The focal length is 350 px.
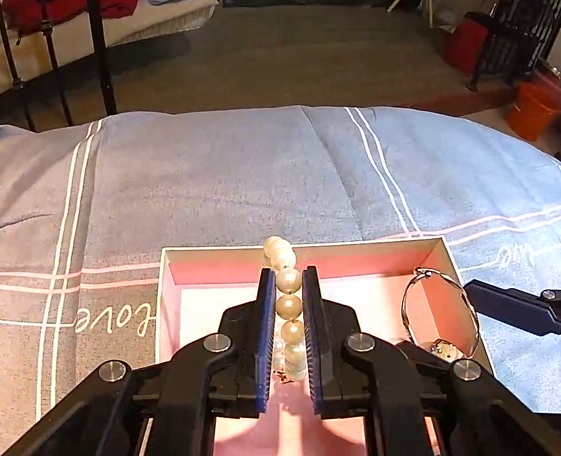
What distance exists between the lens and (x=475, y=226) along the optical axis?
0.993 ft

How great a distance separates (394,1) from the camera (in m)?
2.237

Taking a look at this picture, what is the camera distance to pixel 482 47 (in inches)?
56.07

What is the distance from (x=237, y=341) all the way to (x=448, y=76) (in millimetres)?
2051

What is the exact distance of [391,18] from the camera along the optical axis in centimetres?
220.2

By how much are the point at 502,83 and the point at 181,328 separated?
222.0cm

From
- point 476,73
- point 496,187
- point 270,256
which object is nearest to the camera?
point 270,256

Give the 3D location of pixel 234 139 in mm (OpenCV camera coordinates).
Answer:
(-50, -94, 355)

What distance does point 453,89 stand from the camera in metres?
1.568

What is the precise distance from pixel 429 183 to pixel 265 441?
0.942 feet

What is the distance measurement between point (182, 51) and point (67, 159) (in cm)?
148.9

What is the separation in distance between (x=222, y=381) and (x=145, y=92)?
1.463 m

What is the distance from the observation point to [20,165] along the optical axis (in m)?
0.307

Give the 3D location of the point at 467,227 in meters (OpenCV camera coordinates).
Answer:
(0.184, 0.003, 0.303)

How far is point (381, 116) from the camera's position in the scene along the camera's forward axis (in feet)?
1.300

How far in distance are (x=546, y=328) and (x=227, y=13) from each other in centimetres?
234.4

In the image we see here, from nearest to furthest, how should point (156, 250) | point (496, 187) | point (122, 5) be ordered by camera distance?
point (156, 250) < point (496, 187) < point (122, 5)

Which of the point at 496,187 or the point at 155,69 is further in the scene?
the point at 155,69

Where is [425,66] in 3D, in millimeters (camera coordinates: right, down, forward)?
(844, -918, 1707)

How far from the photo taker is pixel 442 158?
360 millimetres

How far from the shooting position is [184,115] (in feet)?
1.242

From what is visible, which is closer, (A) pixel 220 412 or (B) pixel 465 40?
(A) pixel 220 412

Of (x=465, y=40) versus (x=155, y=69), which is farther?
(x=465, y=40)
